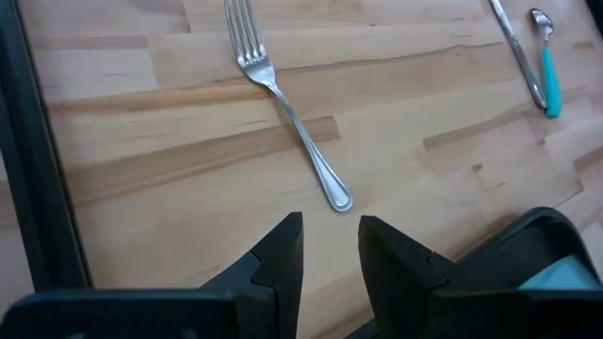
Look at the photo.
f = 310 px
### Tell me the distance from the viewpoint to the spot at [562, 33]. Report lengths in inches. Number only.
15.9

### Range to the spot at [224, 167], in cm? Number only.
22.2

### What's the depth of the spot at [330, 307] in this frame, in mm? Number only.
230

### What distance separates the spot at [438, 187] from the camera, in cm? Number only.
28.6

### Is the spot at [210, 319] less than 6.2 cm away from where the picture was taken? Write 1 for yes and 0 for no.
1

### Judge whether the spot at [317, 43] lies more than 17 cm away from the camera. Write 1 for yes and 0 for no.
1

